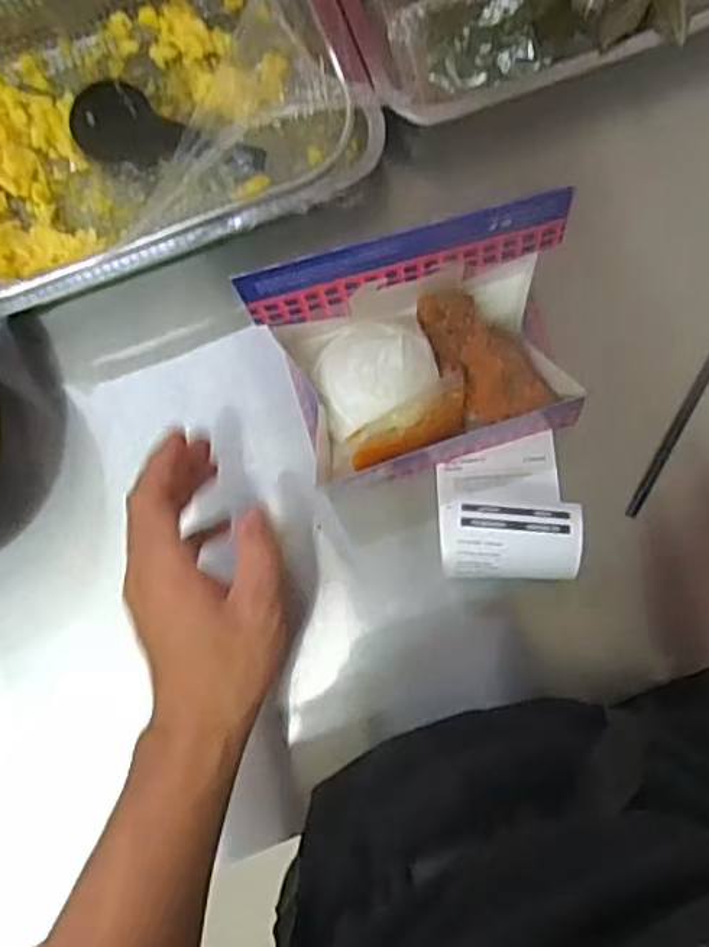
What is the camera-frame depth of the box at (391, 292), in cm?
47.2
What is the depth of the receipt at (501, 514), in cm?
51.4
